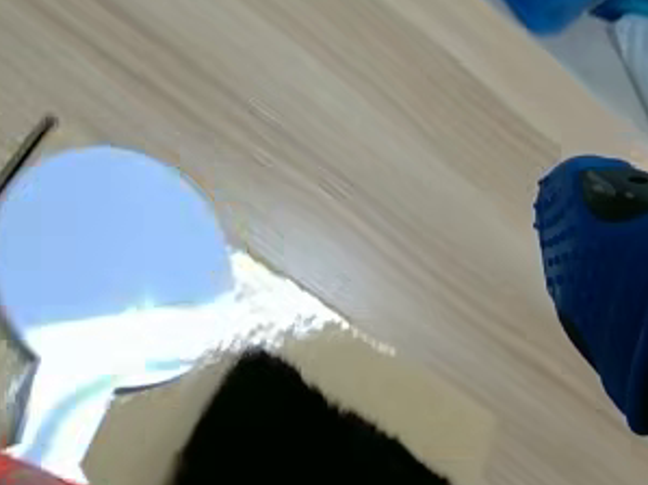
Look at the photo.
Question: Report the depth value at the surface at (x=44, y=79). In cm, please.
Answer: 35.7cm.

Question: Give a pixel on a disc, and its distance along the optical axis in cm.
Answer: (x=107, y=252), 23.1cm

